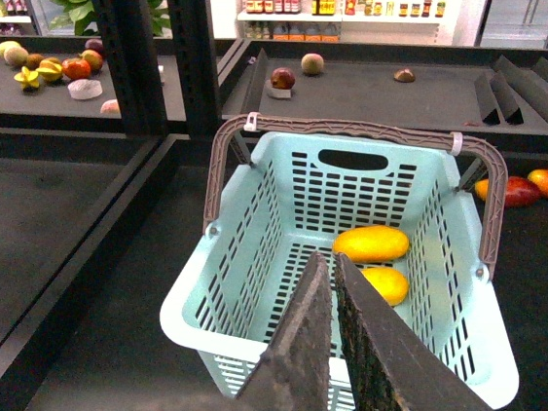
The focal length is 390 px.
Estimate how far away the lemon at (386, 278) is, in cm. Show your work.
Actual size ≈ 5.8 cm
Edges: (376, 267), (404, 299)
Size in the image = √((404 - 376)² + (299 - 267)²) = 43 px
Distance from the camera = focal length × actual size / size in the image = 390 × 5.8 / 43 = 52.6 cm
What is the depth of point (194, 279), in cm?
37.1
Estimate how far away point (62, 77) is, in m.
1.409
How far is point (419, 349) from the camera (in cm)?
6.7
